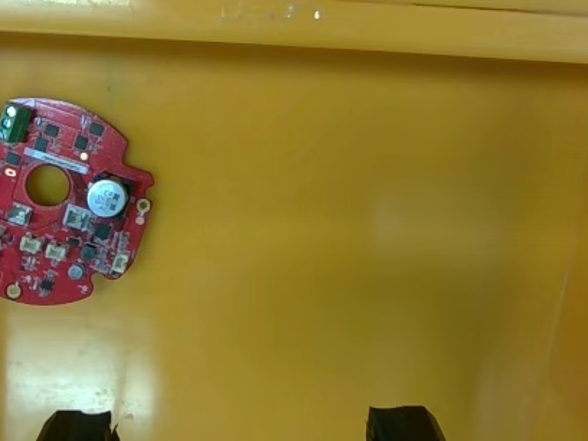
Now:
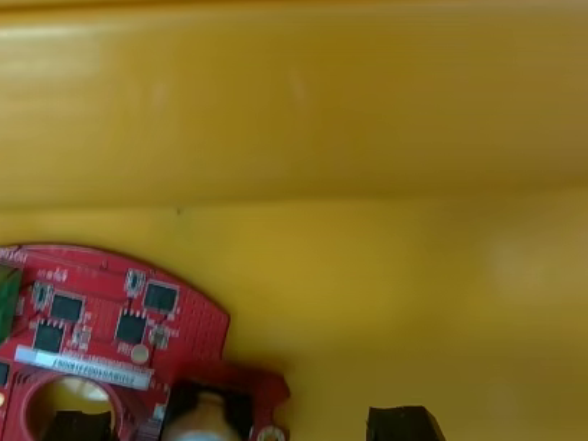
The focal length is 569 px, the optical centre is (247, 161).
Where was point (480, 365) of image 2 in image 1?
[245, 177]
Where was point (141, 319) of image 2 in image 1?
[86, 139]
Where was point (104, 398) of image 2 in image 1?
[64, 179]
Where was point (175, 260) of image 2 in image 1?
[104, 111]
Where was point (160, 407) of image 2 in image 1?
[91, 183]
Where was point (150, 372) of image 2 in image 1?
[88, 165]
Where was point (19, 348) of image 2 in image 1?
[26, 148]
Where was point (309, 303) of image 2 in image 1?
[165, 138]
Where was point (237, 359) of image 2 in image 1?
[130, 165]
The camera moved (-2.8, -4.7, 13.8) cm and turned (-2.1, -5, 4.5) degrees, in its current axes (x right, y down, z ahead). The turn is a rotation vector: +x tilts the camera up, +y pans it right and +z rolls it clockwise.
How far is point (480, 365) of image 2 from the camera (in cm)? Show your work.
In image 1: (245, 177)
Lens distortion: small
Without the rotation = (245, 177) rotated by (2.1, 5, -4.5) degrees = (295, 154)
Shift in y = 154 - 365 = -211 px
Pixels from centre = 154 - 161 = -7 px
Depth = (focal length × move down - pixels from centre × move ahead) / shift = (569 × (-4.7) - (-7) × 13.8) / (-211) = (-2674.3 - (-96.6)) / (-211) = -2577.7 / (-211) = 12.2 cm
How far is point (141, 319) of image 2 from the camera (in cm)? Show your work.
In image 1: (86, 139)
Lens distortion: small
Without the rotation = (86, 139) rotated by (2.1, 5, -4.5) degrees = (136, 129)
Shift in y = 129 - 319 = -190 px
Pixels from centre = 129 - 161 = -32 px
Depth = (focal length × move down - pixels from centre × move ahead) / shift = (569 × (-4.7) - (-32) × 13.8) / (-190) = (-2674.3 - (-441.6)) / (-190) = -2232.7 / (-190) = 11.8 cm
